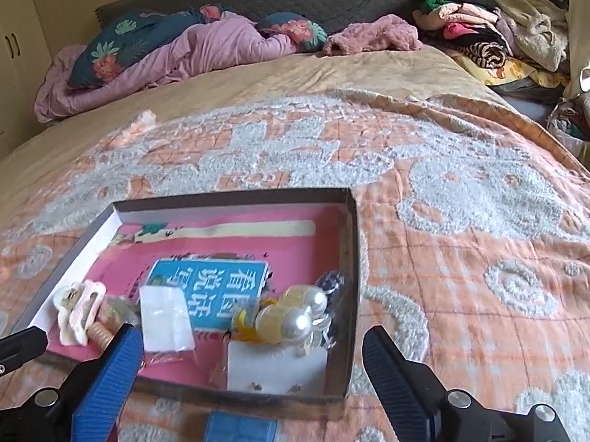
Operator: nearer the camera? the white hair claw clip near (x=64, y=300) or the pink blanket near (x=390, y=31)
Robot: The white hair claw clip
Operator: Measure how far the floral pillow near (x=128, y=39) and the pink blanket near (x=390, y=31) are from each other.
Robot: Approximately 116.8 cm
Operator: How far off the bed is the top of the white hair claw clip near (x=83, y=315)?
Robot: Approximately 3.2 cm
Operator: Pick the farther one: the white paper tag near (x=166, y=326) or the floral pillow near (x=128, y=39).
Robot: The floral pillow
